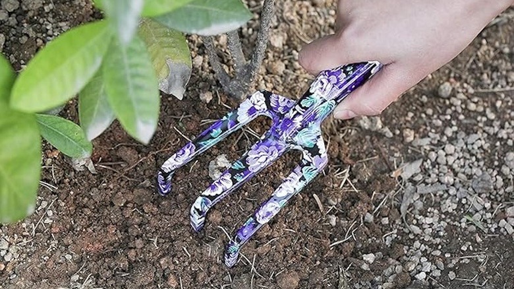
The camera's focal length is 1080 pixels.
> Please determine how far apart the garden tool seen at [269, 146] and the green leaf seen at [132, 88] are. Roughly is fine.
Approximately 17 cm
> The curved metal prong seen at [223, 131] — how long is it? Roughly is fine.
Approximately 10 cm
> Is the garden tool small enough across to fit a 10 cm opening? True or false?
True
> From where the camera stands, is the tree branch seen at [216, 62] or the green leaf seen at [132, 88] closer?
The green leaf
